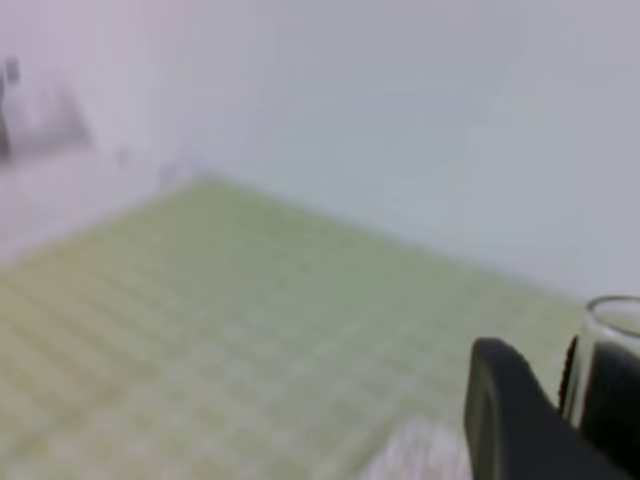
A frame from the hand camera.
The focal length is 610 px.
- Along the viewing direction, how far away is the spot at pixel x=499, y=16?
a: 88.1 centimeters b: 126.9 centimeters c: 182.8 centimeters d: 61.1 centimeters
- d
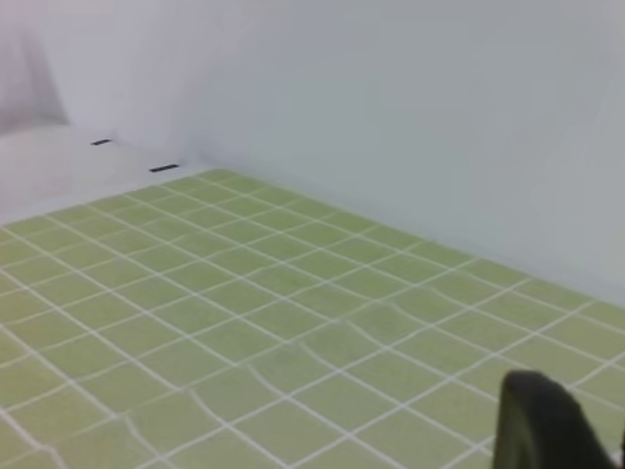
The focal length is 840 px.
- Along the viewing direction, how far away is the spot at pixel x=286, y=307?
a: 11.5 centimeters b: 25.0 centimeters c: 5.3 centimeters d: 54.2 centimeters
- d
